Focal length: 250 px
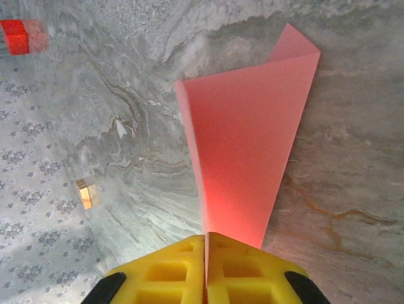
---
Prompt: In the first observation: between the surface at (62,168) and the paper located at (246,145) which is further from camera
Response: surface at (62,168)

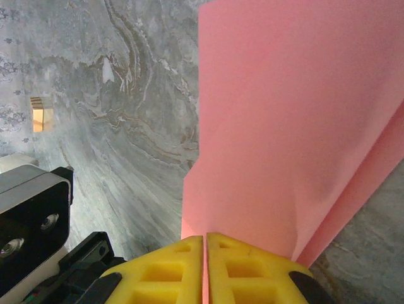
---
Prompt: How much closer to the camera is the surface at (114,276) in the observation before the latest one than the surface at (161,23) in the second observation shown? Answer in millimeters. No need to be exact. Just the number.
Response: 54

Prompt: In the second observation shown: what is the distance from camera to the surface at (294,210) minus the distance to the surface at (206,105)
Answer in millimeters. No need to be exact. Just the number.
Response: -24

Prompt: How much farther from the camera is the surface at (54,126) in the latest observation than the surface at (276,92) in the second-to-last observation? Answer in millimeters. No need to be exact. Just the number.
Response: 273

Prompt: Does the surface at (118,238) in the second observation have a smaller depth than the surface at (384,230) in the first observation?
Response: nope

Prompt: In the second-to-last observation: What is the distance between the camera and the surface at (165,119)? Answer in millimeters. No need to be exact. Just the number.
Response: 159

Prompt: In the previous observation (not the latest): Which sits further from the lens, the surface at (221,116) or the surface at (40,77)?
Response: surface at (40,77)

